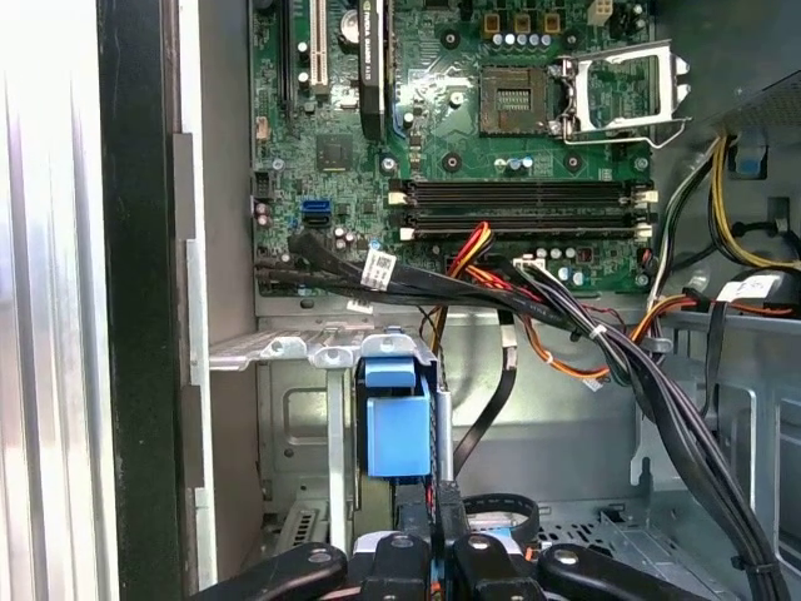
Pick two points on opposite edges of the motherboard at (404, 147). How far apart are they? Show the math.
True size ≈ 24.3 cm
Edge pixels: (253, 147), (650, 147)
Size in the image = 650 − 253 = 397 px
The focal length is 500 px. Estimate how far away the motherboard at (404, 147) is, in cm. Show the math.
Depth = focal length × true size / size in the image = 500 × 24.3 / 397 = 30.6 cm
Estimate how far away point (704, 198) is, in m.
0.315
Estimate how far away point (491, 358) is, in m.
0.324
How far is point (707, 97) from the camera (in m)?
0.265
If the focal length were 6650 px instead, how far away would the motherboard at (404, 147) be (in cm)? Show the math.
Depth = focal length × true size / size in the image = 6650 × 24.3 / 397 = 407.0 cm
